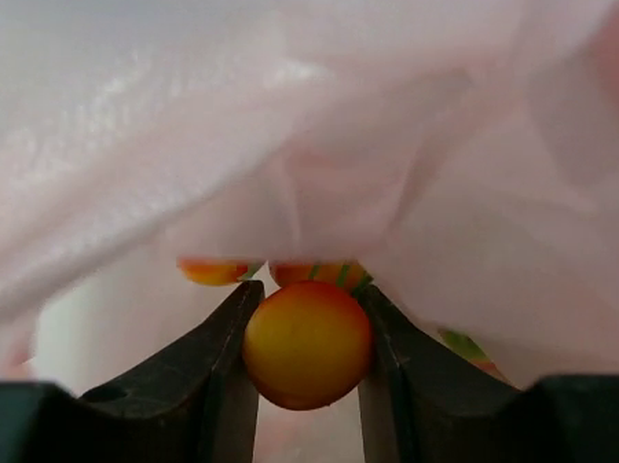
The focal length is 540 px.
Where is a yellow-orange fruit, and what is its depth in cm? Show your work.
Location: (308, 331)
Opposite edges: (253, 381), (362, 309)
Size in pixels = √((362 − 253)² + (381 − 309)²) = 131 px
Actual size ≈ 2.7 cm
Depth = focal length × actual size ÷ size in pixels = 540 × 2.7 ÷ 131 = 11.1 cm
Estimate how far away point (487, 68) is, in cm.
17.8
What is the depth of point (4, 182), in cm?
20.7
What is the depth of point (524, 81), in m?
0.17
